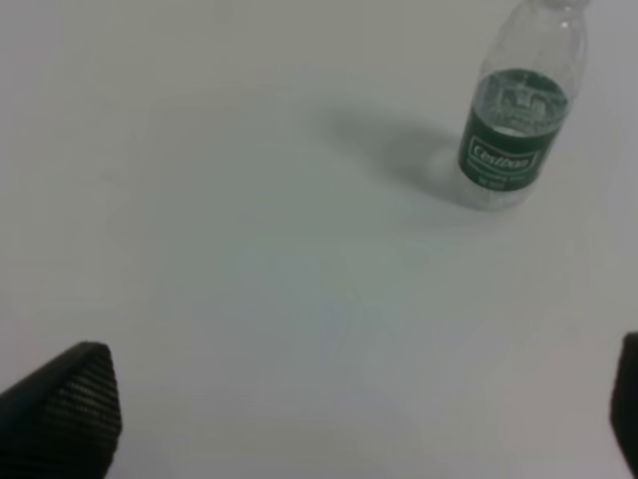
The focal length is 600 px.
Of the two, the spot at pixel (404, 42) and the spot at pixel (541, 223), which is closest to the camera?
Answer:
the spot at pixel (541, 223)
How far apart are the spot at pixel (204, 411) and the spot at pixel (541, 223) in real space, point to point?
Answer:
25.7 cm
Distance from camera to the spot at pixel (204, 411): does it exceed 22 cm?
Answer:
yes
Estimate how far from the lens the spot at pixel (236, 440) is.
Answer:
32.6 cm
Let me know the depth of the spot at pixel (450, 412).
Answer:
33.8 cm
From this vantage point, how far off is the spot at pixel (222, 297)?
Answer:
38.1 cm
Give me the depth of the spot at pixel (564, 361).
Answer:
35.9 cm
